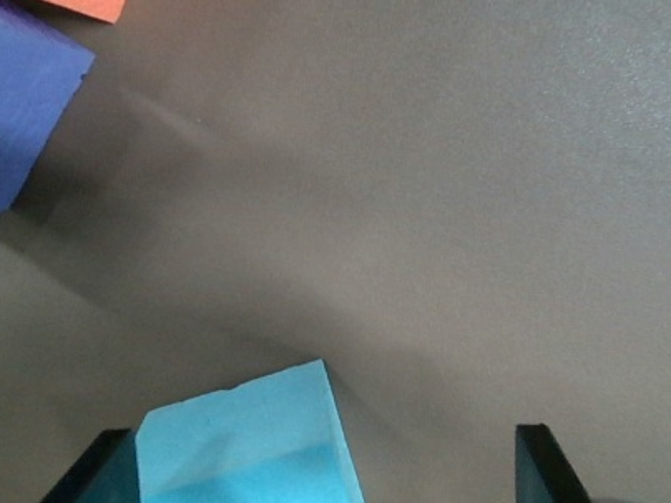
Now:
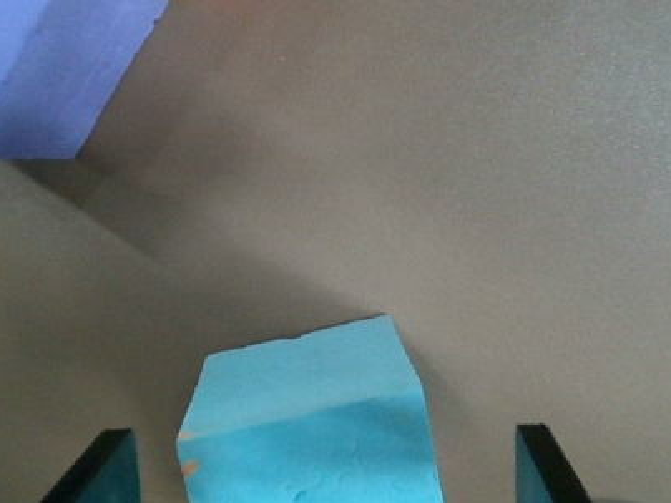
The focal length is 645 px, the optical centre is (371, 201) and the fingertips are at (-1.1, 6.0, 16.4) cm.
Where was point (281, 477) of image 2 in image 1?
out of view
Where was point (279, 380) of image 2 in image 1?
[208, 437]
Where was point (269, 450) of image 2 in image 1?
out of view
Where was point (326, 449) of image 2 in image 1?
out of view
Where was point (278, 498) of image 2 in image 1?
out of view
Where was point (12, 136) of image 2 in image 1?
out of view
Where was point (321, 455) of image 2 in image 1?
out of view
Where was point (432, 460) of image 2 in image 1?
out of view
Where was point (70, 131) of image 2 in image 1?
out of view
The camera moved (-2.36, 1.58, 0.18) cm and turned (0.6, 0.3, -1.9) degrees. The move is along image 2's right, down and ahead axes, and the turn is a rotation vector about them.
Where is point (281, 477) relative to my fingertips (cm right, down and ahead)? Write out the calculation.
In image 1: out of view, so can't triangulate
Depth by eye ~ 15.6 cm
Right of the camera = (x - centre x) * depth / focal length = (281 - 371) * 15.6 / 645 = -2.2 cm
Down from the camera = (y - centre y) * depth / focal length = (477 - 201) * 15.6 / 645 = 6.7 cm
Offset = (right, down, depth) - fingertips = (-2.2, 6.7, 15.6) - (-1.1, 6.0, 16.4) = (-1.1, 0.7, -0.8) cm
Between the fingers? yes
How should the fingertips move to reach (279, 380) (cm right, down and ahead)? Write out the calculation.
In image 1: (208, 437)
Lens distortion: small
Corrected for the turn = (208, 437) rotated by (-0.6, -0.3, 1.9) degrees = (196, 439)
Disparity in x = 196 - 279 = -83 px
Pixels from centre = 196 - 371 = -175 px
Depth = (focal length * move right - pixels from centre * move ahead) / disparity = (645 * (-2.36) - (-175) * 0.18) / (-83) = (-1522.2 - (-31.5)) / (-83) = -1490.7 / (-83) = 18.0 cm
Right of the camera = (x - centre x) * depth / focal length = (279 - 371) * 18.0 / 645 = -2.6 cm
Down from the camera = (y - centre y) * depth / focal length = (380 - 201) * 18.0 / 645 = 5.0 cm
Offset = (right, down, depth) - fingertips = (-2.6, 5.0, 18.0) - (-1.1, 6.0, 16.4) = (-1.5, -1.0, 1.6) cm
Between the fingers? no
